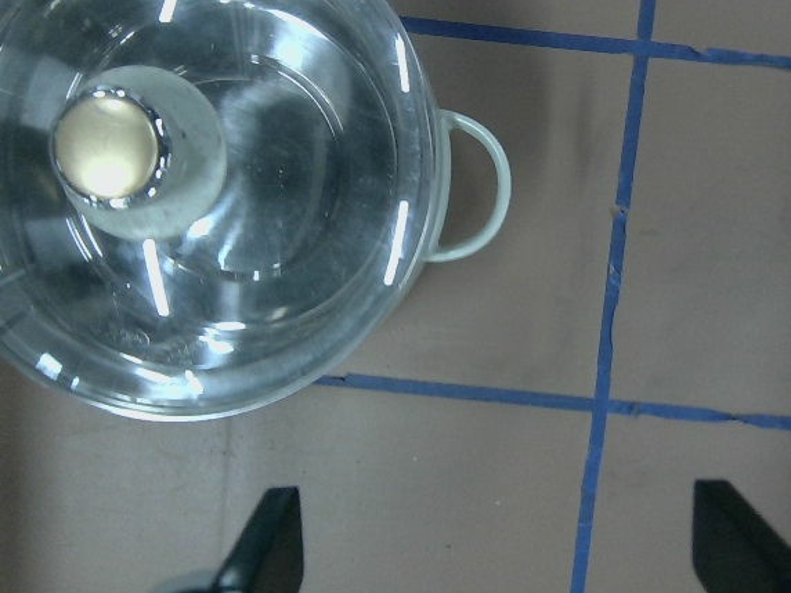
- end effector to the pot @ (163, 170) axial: 3.3 inches
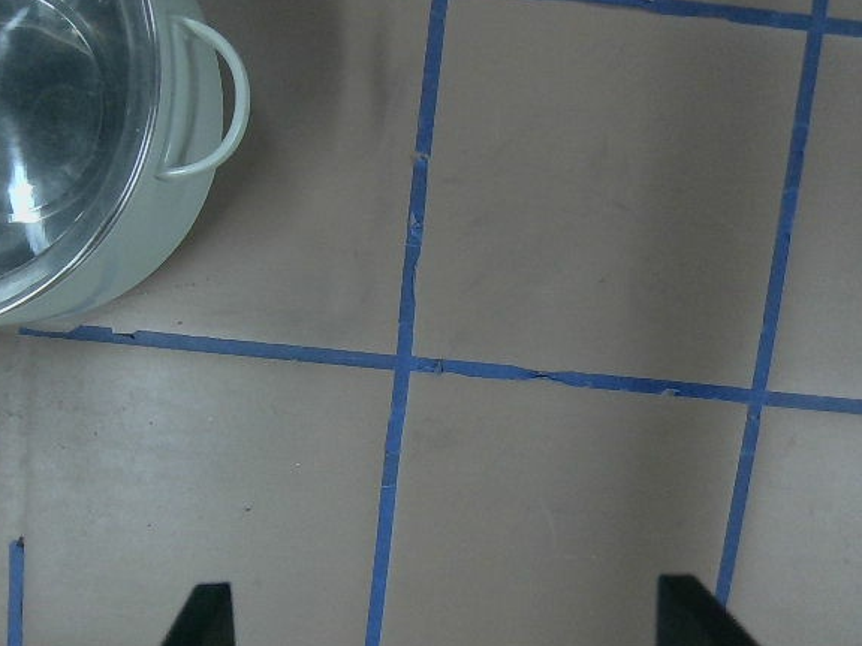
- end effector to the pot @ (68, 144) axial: 9.7 inches
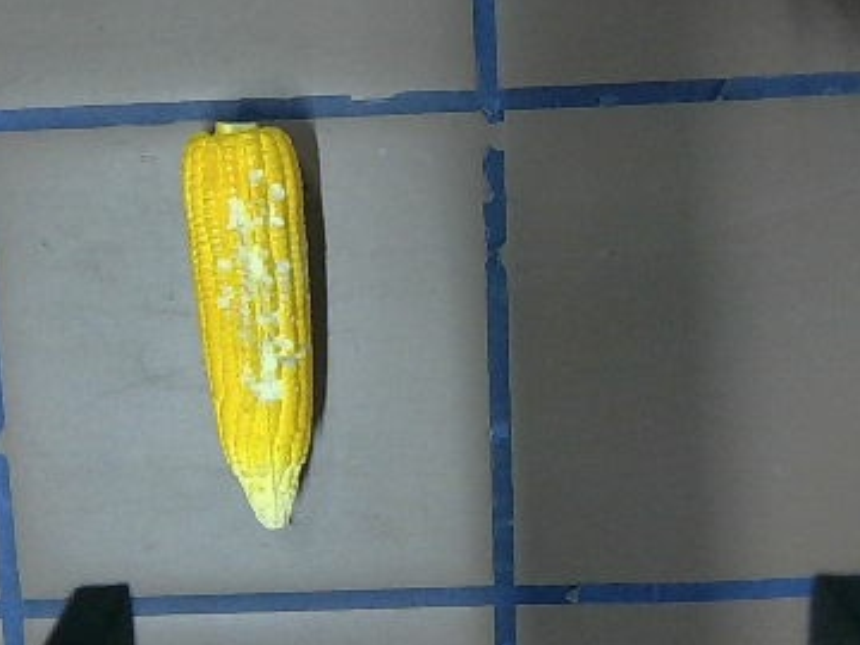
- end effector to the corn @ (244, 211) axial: 11.8 inches
